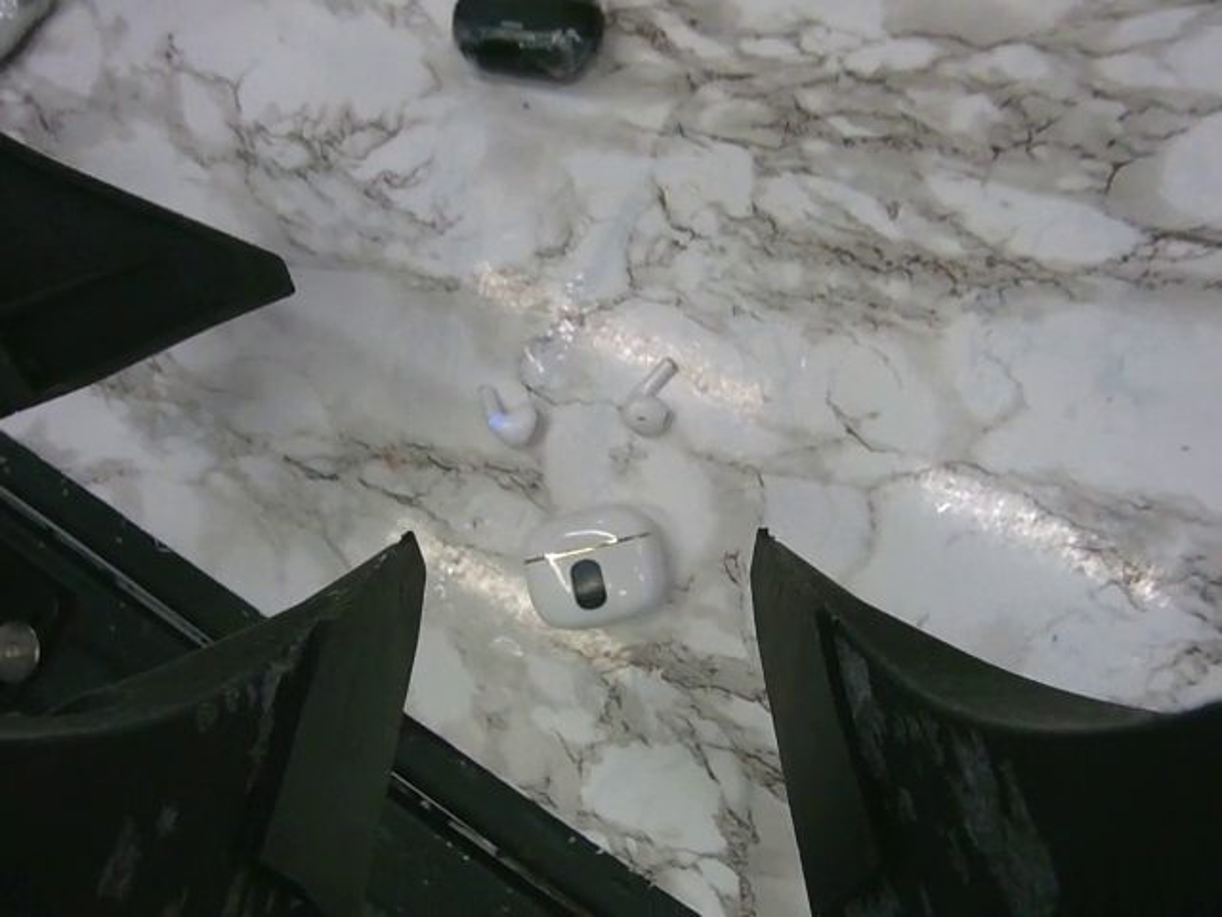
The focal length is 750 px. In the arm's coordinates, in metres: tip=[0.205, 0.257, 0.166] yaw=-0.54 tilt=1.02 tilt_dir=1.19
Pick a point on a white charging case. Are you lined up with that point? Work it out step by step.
White charging case: at (596, 564)
Where the gripper would land if lowered vertically: (696, 559)
Offset right in the picture ≈ -0.034 m
Offset up in the picture ≈ -0.002 m
Picture right, in the arm's axes = (cos(yaw), sin(yaw)) = (cos(-0.54), sin(-0.54)) = (0.858, -0.514)
Picture up, in the arm's axes = (-sin(yaw), cos(yaw)) = (0.514, 0.858)
Move = offset right × picture right + offset up × picture up = -0.034 × (0.858, -0.514) + (-0.002) × (0.514, 0.858) = (-0.030, 0.016) m
Goal = tip + move = (0.205, 0.257) + (-0.030, 0.016) = (0.175, 0.273) m
Length of the move = √((-0.030)² + 0.016²) = 0.034 m
Lined up (within 0.02 m)? 0.034 ≥ 0.02, so no
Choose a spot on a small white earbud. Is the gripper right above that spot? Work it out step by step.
Small white earbud: at (516, 425)
Where the gripper would land if lowered vertically: (696, 559)
Offset right in the picture ≈ -0.070 m
Offset up in the picture ≈ 0.055 m
Picture right, in the arm's axes = (cos(yaw), sin(yaw)) = (cos(-0.54), sin(-0.54)) = (0.858, -0.514)
Picture up, in the arm's axes = (-sin(yaw), cos(yaw)) = (0.514, 0.858)
Move = offset right × picture right + offset up × picture up = -0.070 × (0.858, -0.514) + 0.055 × (0.514, 0.858) = (-0.032, 0.083) m
Goal = tip + move = (0.205, 0.257) + (-0.032, 0.083) = (0.173, 0.340) m
Length of the move = √((-0.032)² + 0.083²) = 0.089 m
Lined up (within 0.02 m)? 0.089 ≥ 0.02, so no
